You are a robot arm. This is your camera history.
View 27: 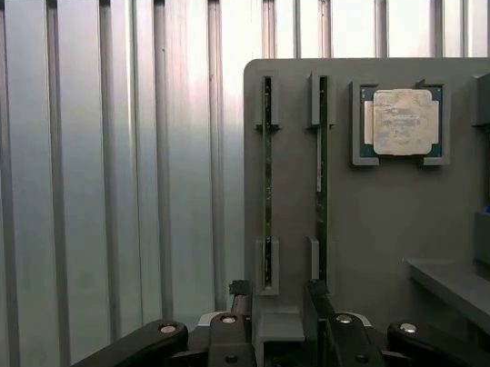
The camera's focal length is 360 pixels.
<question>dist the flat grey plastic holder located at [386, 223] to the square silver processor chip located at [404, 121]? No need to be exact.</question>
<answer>0.07 m</answer>
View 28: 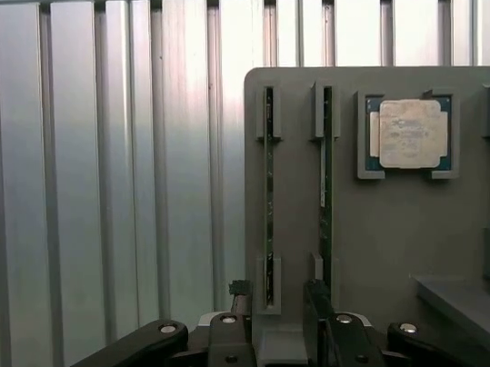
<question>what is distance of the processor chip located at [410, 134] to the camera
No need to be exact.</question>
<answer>0.22 m</answer>
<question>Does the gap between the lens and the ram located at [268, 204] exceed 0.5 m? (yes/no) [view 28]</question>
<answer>no</answer>
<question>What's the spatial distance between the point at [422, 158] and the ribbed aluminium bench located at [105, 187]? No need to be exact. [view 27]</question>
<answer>0.23 m</answer>
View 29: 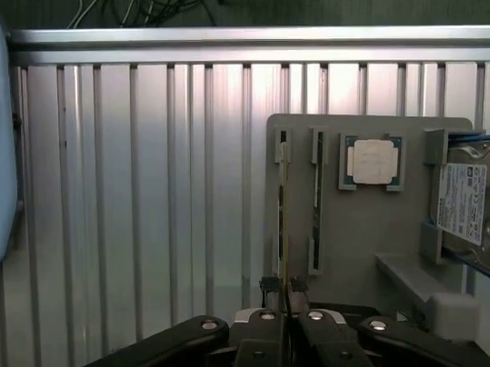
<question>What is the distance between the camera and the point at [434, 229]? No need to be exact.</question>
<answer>0.33 m</answer>
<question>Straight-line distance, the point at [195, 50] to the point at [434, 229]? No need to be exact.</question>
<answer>0.30 m</answer>
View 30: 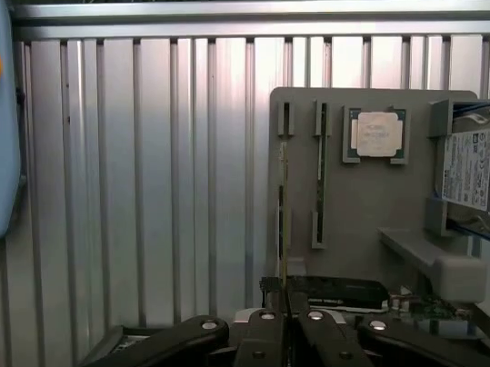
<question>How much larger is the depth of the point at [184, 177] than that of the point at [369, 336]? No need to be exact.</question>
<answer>0.29 m</answer>
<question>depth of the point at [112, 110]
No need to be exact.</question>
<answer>0.39 m</answer>
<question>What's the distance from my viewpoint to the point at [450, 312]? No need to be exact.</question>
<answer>0.30 m</answer>
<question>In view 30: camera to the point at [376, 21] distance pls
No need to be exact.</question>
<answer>0.36 m</answer>
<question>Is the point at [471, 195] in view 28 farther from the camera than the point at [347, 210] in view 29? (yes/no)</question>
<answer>no</answer>
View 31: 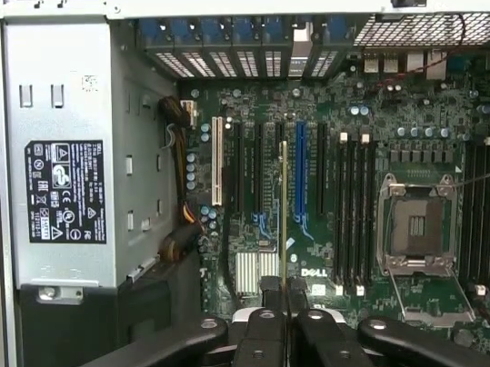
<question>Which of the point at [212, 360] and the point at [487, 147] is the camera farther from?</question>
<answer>the point at [487, 147]</answer>
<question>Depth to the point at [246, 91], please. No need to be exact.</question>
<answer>0.35 m</answer>
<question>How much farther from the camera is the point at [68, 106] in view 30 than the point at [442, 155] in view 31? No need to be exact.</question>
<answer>0.06 m</answer>
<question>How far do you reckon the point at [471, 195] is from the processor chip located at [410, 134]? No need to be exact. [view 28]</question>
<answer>0.06 m</answer>
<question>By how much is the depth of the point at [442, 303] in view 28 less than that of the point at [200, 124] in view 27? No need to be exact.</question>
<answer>0.06 m</answer>
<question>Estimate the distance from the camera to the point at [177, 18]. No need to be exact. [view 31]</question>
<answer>0.23 m</answer>
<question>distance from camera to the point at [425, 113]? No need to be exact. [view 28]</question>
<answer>0.22 m</answer>
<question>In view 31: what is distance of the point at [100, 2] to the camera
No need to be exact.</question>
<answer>0.21 m</answer>
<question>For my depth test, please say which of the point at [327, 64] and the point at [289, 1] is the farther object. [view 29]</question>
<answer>the point at [289, 1]</answer>
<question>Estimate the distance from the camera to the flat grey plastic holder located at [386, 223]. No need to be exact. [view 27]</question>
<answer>0.24 m</answer>
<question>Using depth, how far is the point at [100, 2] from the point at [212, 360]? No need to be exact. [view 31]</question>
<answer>0.21 m</answer>
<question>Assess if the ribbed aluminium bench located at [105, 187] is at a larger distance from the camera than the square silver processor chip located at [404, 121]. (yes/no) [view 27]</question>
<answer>yes</answer>
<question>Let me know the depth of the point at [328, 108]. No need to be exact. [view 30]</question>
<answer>0.34 m</answer>
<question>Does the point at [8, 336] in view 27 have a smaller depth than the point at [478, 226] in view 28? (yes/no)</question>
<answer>no</answer>
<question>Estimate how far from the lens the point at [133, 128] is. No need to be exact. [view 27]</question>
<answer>0.27 m</answer>
